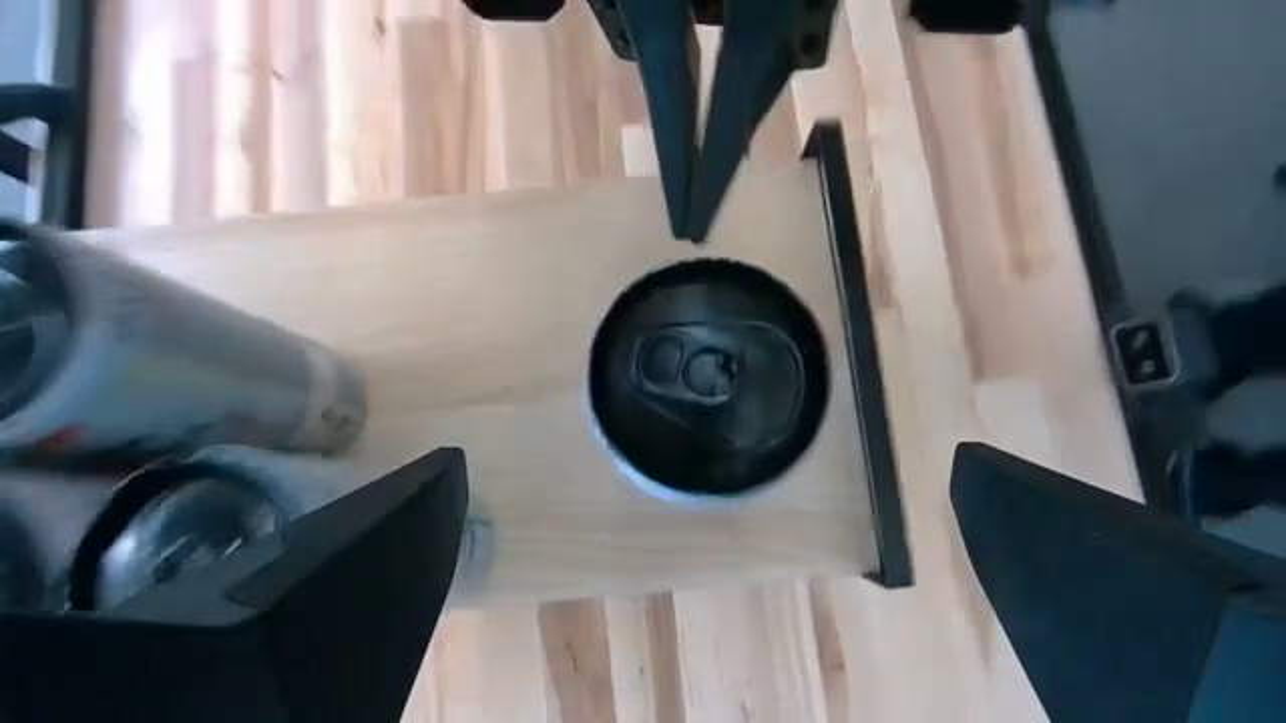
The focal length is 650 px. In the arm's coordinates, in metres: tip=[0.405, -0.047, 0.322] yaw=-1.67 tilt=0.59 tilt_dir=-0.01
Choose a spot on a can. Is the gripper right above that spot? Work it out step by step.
Can: pixel (145, 372)
Where the gripper would land: (695, 509)
Offset right in the image ≈ -0.151 m
Offset up in the image ≈ 0.033 m
Image right, in the arm's axes = (cos(yaw), sin(yaw)) = (cos(-1.67), sin(-1.67)) = (-0.099, -0.995)
Image up, in the arm's axes = (-sin(yaw), cos(yaw)) = (0.995, -0.099)
Move = offset right × image right + offset up × image up = -0.151 × (-0.099, -0.995) + 0.033 × (0.995, -0.099) = (0.048, 0.147) m
New position = tip + move = (0.405, -0.047) + (0.048, 0.147) = (0.453, 0.100) m
Length of the move = √(0.048² + 0.147²) = 0.155 m
Lined up (within 0.02 m)? 0.155 ≥ 0.02, so no
